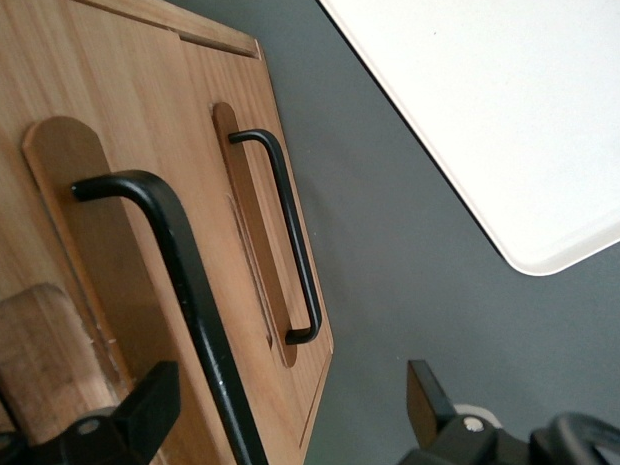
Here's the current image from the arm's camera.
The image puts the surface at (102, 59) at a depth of 6 inches.
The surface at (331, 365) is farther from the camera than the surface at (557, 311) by 3 inches.
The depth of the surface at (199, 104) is 9 inches.
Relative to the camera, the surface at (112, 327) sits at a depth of 6 inches.
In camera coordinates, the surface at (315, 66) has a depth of 14 inches.
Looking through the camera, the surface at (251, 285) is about 10 inches away.
